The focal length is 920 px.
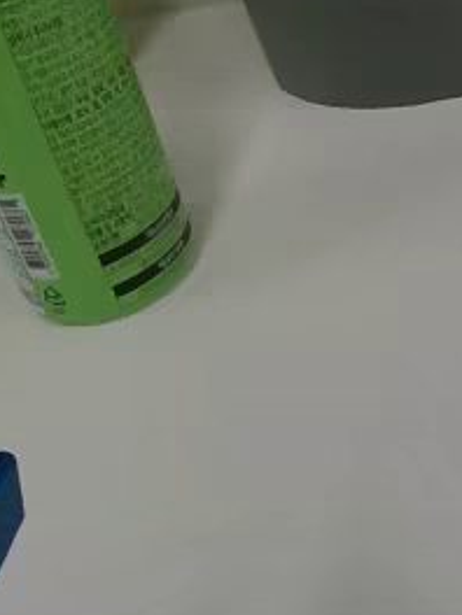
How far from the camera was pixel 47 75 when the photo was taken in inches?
10.69

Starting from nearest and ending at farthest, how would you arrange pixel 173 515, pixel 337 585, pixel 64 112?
pixel 337 585 < pixel 173 515 < pixel 64 112

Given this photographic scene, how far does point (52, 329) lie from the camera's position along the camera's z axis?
332 millimetres

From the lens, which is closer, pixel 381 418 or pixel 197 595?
pixel 197 595

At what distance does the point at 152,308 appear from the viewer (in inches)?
12.78

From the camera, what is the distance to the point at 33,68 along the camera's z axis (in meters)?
0.269

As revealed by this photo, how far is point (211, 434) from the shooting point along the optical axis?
266 millimetres

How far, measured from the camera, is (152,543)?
241 mm

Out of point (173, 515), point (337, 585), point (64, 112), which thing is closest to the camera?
point (337, 585)

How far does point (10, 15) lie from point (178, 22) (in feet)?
1.069

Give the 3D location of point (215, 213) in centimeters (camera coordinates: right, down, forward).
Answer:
(-0.5, -3.8, 36.5)

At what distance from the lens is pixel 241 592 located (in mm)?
222

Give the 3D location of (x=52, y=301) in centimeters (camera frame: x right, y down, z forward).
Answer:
(-5.9, -0.3, 32.1)

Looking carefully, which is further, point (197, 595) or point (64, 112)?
point (64, 112)

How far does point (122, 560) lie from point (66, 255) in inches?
4.19

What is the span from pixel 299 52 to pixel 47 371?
0.187 metres

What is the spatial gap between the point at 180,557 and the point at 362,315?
0.313ft

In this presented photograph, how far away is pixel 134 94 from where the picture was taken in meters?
0.298

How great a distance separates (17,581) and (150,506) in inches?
1.43

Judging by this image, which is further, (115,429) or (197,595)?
(115,429)

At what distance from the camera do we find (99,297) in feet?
1.039

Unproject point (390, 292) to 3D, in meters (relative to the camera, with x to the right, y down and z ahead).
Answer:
(0.052, -0.005, 0.293)

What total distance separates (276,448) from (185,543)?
0.115ft
